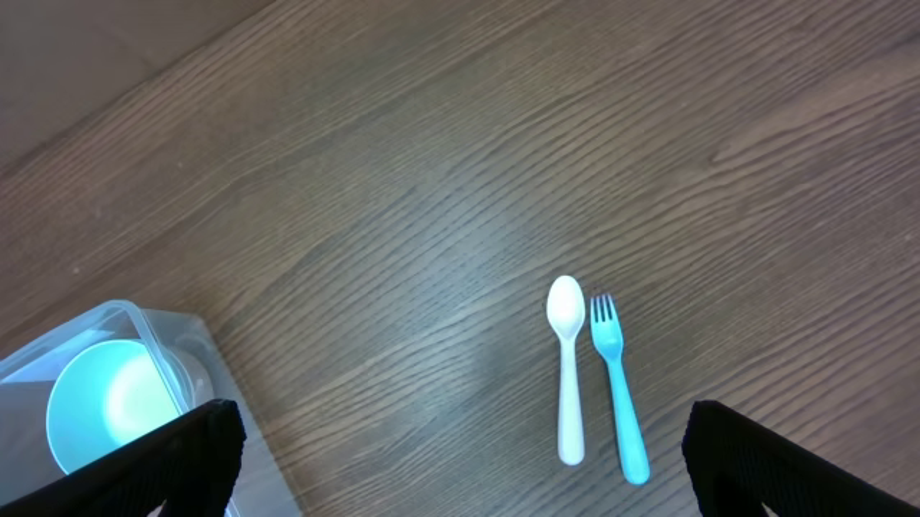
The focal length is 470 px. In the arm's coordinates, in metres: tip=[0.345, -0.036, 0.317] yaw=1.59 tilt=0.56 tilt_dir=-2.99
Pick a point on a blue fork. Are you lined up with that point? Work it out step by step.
Blue fork: pixel (605, 322)
Going straight down, the gripper lands at: (485, 340)
Error right in the picture ≈ 0.104 m
Error up in the picture ≈ 0.018 m
Picture right, in the arm's axes = (cos(yaw), sin(yaw)) = (cos(1.59), sin(1.59)) = (-0.019, 1.000)
Picture up, in the arm's axes = (-sin(yaw), cos(yaw)) = (-1.000, -0.019)
Move = error right × picture right + error up × picture up = 0.104 × (-0.019, 1.000) + 0.018 × (-1.000, -0.019) = (-0.020, 0.104) m
New position = tip + move = (0.345, -0.036) + (-0.020, 0.104) = (0.325, 0.068) m
Distance to move = √((-0.020)² + 0.104²) = 0.106 m
Lined up (within 0.02 m)? 0.106 ≥ 0.02, so no
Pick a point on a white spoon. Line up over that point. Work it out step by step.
White spoon: pixel (567, 300)
Going straight down, the gripper lands at: (485, 340)
Error right in the picture ≈ 0.071 m
Error up in the picture ≈ 0.036 m
Picture right, in the arm's axes = (cos(yaw), sin(yaw)) = (cos(1.59), sin(1.59)) = (-0.019, 1.000)
Picture up, in the arm's axes = (-sin(yaw), cos(yaw)) = (-1.000, -0.019)
Move = error right × picture right + error up × picture up = 0.071 × (-0.019, 1.000) + 0.036 × (-1.000, -0.019) = (-0.037, 0.070) m
New position = tip + move = (0.345, -0.036) + (-0.037, 0.070) = (0.308, 0.034) m
Distance to move = √((-0.037)² + 0.070²) = 0.079 m
Lined up before the move (within 0.02 m)? 0.079 ≥ 0.02, so no
